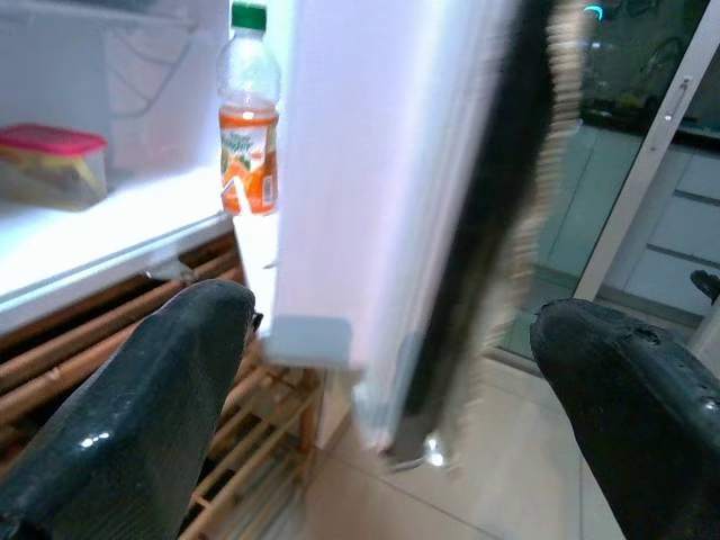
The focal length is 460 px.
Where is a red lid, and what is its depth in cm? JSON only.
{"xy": [54, 140], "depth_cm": 44.1}
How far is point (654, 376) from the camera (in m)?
0.067
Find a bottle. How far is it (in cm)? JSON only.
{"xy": [250, 111], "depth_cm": 41.3}
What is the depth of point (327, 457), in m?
1.000
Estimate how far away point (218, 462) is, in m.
0.679
